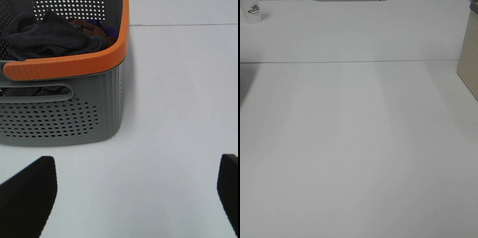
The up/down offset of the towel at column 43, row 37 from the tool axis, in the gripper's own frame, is 3.4 cm up.
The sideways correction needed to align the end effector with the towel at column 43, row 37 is 16.3 cm to the left.
